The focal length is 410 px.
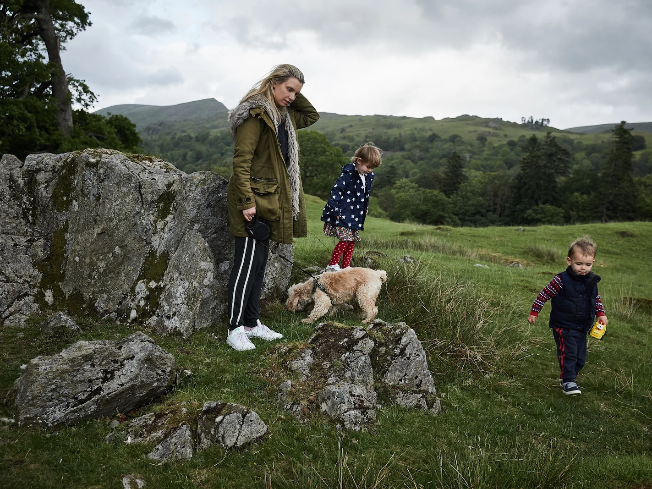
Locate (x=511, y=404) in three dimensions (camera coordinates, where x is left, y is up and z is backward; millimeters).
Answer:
(-2433, -2104, -5326)

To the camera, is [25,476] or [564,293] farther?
[564,293]

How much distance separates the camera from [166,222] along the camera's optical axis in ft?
21.3

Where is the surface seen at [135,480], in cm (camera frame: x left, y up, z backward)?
(154, -191, -338)

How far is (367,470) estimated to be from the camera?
3377 mm

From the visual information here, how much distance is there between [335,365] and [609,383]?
4.39 m

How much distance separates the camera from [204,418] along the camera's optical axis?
3.96m

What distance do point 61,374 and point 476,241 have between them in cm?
2210

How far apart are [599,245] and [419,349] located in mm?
24981

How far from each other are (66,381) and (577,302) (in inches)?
247

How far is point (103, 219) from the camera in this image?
6.39 m

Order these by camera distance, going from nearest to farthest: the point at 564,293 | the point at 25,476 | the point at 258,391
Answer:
1. the point at 25,476
2. the point at 258,391
3. the point at 564,293

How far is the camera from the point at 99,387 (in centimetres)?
413

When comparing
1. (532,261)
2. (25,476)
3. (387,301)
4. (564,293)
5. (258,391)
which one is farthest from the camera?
(532,261)

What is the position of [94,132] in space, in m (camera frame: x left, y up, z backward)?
(13.60, 6.61, -24.71)

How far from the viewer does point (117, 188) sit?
21.1 ft

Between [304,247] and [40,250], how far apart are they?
6.13 metres

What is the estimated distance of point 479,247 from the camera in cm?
2151

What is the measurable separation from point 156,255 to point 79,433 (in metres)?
2.97

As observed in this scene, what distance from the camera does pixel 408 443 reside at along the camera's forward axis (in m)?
4.16

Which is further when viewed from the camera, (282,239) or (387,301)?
(387,301)

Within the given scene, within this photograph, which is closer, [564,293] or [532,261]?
[564,293]

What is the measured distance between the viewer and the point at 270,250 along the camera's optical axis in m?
7.16
